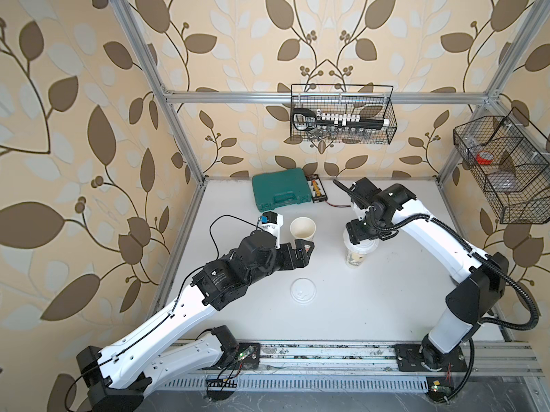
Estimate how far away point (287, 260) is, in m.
0.601
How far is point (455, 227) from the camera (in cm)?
106.0
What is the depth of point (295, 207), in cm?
113.1
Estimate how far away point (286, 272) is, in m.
0.610
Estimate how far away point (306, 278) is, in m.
0.910
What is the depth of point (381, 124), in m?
0.833
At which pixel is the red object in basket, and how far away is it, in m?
(479, 159), 0.828 m
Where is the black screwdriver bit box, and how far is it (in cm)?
(314, 178), 122.5 cm
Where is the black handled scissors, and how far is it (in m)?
(304, 118), 0.852 m
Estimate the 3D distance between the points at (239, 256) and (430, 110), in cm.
92.5
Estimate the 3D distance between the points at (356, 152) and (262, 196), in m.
0.470
